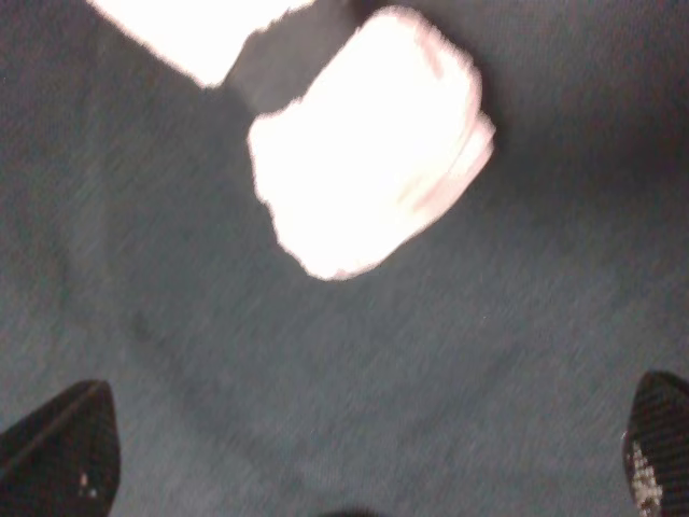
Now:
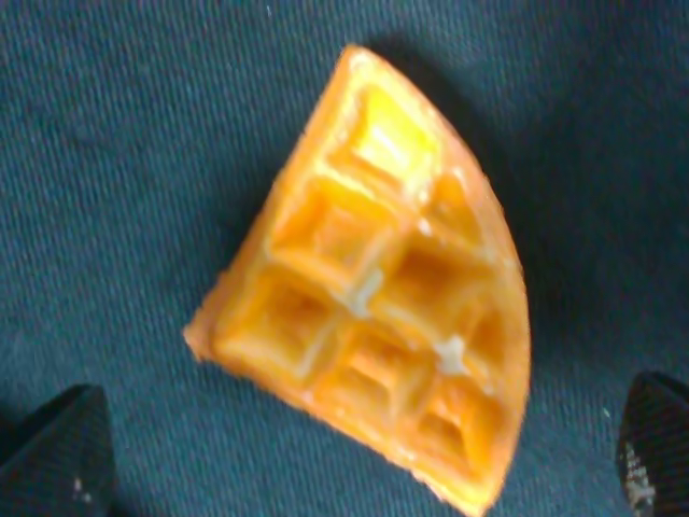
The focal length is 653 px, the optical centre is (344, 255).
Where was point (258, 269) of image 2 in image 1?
out of view
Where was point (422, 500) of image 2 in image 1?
out of view
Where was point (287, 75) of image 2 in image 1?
out of view
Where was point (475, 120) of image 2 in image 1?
out of view
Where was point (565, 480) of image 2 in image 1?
out of view
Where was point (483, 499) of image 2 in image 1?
out of view
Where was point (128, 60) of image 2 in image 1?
out of view
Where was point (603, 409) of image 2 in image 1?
out of view
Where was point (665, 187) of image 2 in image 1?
out of view
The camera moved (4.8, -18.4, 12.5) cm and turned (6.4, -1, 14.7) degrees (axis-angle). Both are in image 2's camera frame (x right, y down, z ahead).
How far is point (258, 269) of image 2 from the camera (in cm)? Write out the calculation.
Same point in image 1: out of view, so can't triangulate
Depth by eye ≈ 14.9 cm
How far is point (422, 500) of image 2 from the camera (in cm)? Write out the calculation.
Same point in image 1: out of view, so can't triangulate
Depth by eye ≈ 18.2 cm
